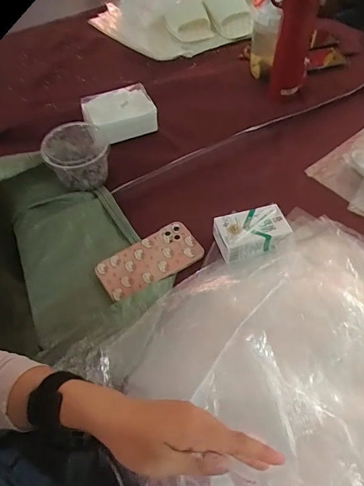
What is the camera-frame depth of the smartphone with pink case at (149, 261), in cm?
60.9
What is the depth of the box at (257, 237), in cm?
61.5
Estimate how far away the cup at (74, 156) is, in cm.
68.6
